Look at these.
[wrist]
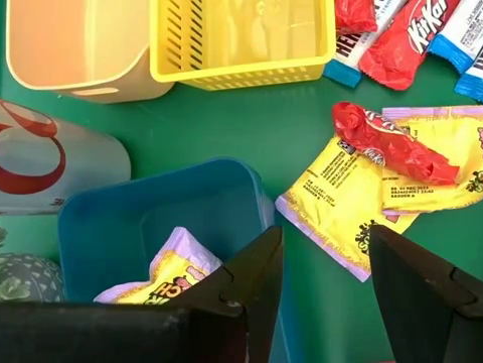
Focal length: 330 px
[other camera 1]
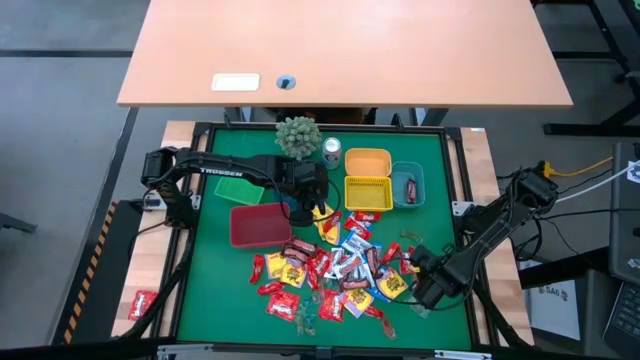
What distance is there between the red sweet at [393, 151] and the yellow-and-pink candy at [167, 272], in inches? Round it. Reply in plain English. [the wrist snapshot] A string stretched from the red sweet at [393, 151] to the yellow-and-pink candy at [167, 272] would measure 6 in.
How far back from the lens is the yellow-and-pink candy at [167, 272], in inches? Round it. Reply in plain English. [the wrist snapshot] Along the camera's viewing axis, the yellow-and-pink candy at [167, 272] is 8 in out.
